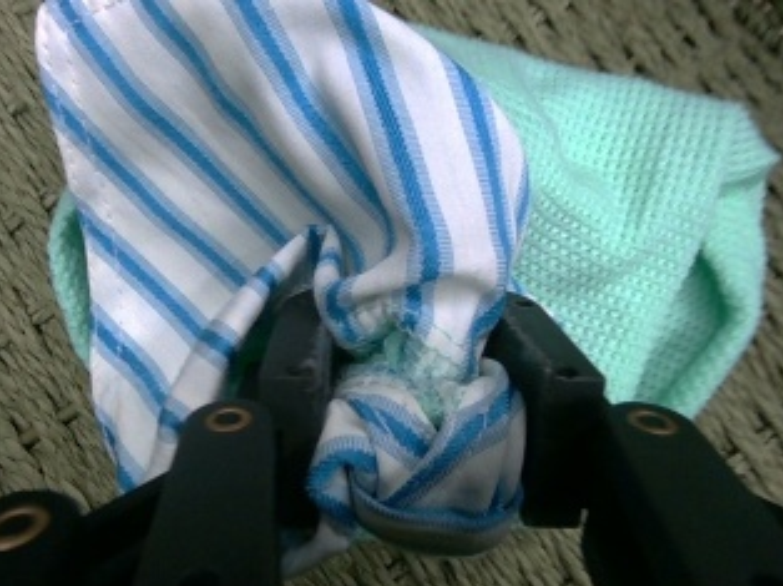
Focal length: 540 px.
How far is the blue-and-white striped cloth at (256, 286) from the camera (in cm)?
9.3
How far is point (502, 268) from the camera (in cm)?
8.5
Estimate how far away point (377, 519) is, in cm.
7.6
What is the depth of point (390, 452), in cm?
7.7
